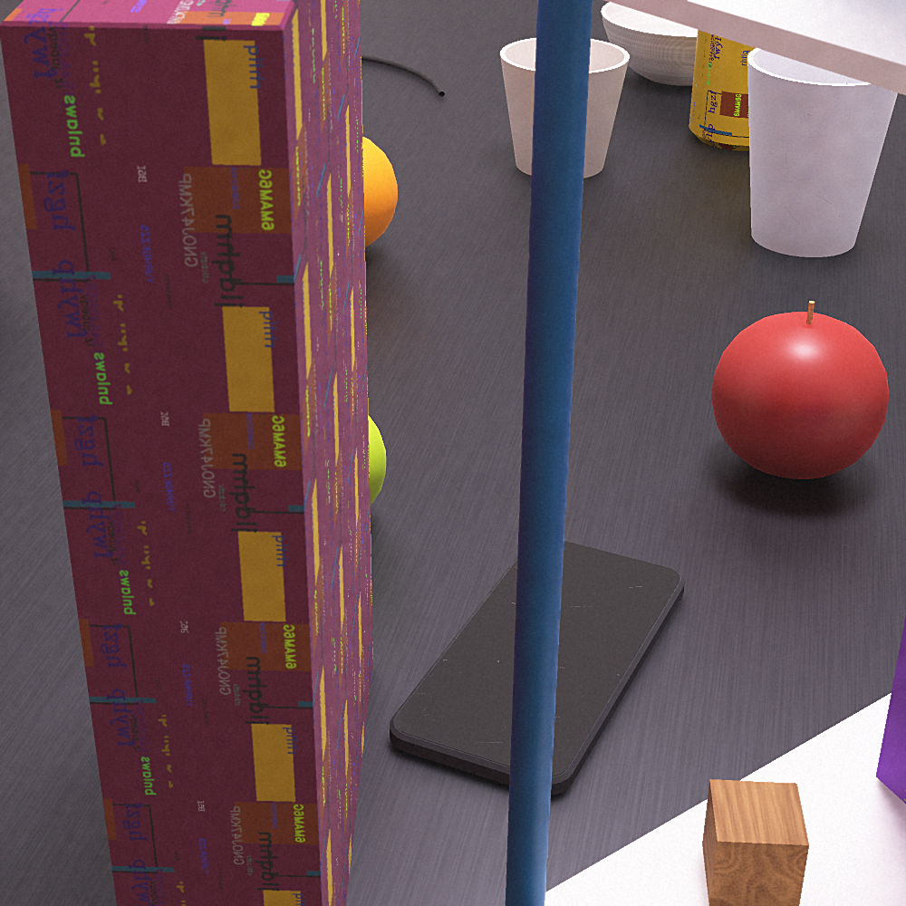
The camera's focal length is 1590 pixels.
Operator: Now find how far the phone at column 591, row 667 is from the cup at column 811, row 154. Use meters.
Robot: The Euclidean distance from the cup at column 811, row 154 to the phone at column 591, row 667 measures 0.435 metres.
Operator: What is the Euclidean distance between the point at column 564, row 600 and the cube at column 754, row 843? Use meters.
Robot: A string stretched from the point at column 564, row 600 to the cube at column 754, row 843 would measure 0.169 metres.
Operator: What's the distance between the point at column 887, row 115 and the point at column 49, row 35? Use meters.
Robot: The point at column 887, row 115 and the point at column 49, row 35 sit about 0.703 metres from each other.
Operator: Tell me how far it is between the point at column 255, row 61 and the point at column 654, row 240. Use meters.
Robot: The estimated distance from the point at column 654, row 240 to the point at column 255, row 61 is 0.689 metres.
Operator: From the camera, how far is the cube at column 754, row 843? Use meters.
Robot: The cube at column 754, row 843 is at a depth of 0.483 metres.
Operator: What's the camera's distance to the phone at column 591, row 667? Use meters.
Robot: The distance between the lens and the phone at column 591, row 667 is 0.596 metres.
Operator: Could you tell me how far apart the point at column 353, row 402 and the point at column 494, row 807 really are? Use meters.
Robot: Between the point at column 353, row 402 and the point at column 494, row 807, the distance is 0.152 metres.
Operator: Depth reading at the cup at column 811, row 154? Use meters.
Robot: The cup at column 811, row 154 is at a depth of 0.916 metres.
